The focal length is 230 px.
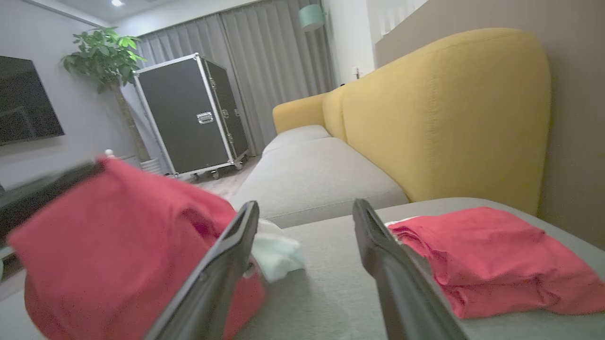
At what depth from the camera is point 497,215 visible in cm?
29.6

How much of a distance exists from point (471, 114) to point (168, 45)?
13.343ft

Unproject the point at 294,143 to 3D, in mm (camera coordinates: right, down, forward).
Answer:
(-59, -339, 1726)

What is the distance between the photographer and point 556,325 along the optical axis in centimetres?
18.9

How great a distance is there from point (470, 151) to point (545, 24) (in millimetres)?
334

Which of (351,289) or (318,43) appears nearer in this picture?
(351,289)

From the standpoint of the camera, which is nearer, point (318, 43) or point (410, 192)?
point (410, 192)

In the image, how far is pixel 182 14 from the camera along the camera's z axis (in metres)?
3.124

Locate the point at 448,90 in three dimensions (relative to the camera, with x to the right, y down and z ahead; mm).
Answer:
(317, -215, 499)

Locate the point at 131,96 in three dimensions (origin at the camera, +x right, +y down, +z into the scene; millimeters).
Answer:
(-2411, -1306, 3219)

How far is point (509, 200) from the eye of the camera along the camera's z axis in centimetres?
56.9

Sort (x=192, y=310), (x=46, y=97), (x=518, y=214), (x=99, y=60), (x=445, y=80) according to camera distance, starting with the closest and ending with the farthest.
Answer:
(x=192, y=310) < (x=518, y=214) < (x=445, y=80) < (x=46, y=97) < (x=99, y=60)

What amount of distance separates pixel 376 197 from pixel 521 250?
0.395 metres

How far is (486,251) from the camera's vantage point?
0.781 feet

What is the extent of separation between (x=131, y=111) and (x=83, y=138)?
0.796 metres

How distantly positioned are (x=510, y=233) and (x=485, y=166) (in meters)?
0.356

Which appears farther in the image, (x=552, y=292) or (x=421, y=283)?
(x=552, y=292)

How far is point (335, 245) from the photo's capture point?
366 millimetres

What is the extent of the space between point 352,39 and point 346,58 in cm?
38.8

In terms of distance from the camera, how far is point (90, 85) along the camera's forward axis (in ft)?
8.800

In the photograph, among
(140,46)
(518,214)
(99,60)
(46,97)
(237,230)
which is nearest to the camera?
(237,230)

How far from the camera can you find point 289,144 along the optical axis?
5.685 ft

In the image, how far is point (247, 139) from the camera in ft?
11.680
